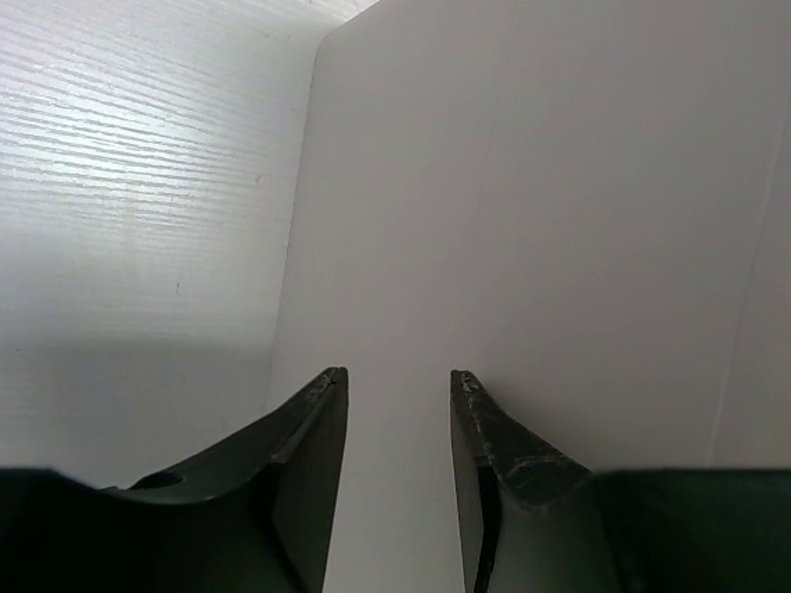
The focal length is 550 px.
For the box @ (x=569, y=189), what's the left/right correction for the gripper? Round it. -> right 0.04 metres
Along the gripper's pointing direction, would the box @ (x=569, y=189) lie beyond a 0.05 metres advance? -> no
